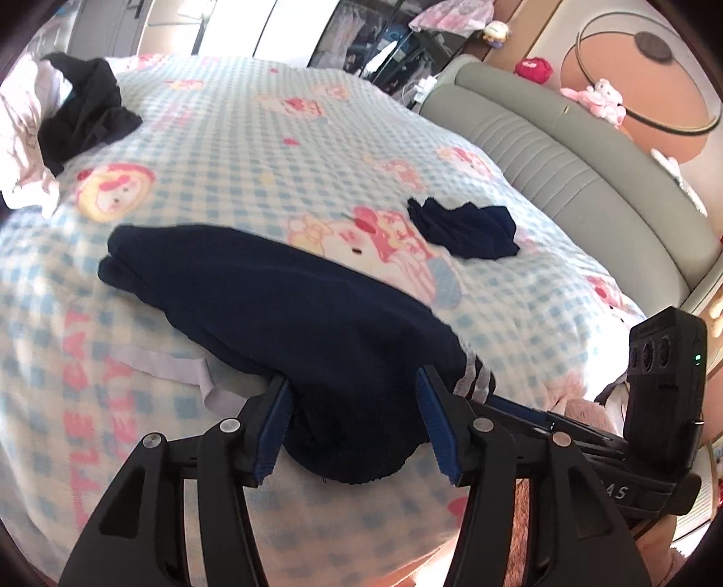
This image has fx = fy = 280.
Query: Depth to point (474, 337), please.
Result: About 9.6 inches.
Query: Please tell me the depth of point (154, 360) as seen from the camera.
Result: About 5.1 inches.
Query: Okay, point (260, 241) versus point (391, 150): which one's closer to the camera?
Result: Point (260, 241).
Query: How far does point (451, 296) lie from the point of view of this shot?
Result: About 11.3 inches.
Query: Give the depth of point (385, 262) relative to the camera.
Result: About 11.8 inches.
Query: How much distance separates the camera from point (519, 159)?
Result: About 29.3 inches.
